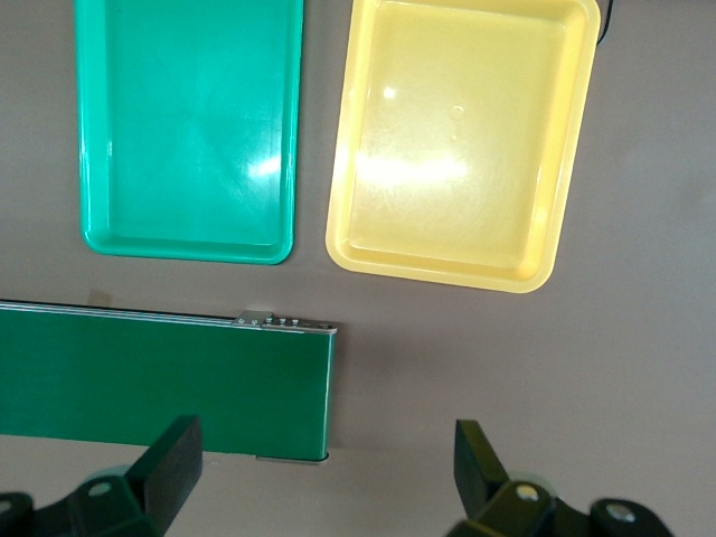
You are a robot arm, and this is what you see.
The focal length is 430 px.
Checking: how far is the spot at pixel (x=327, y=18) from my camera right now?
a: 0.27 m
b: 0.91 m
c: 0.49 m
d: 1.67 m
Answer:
c
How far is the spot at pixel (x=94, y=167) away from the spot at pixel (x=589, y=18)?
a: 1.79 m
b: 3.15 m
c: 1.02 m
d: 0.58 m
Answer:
d
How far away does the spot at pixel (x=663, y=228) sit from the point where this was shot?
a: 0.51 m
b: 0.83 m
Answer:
a
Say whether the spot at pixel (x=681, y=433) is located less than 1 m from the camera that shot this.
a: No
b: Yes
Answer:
b
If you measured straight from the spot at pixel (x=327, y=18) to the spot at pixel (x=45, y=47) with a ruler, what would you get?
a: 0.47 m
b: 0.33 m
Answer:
b
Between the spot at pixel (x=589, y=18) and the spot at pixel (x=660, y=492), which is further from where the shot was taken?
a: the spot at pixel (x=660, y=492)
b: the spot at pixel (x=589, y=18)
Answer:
a
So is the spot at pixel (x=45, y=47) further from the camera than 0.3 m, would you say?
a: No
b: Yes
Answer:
b
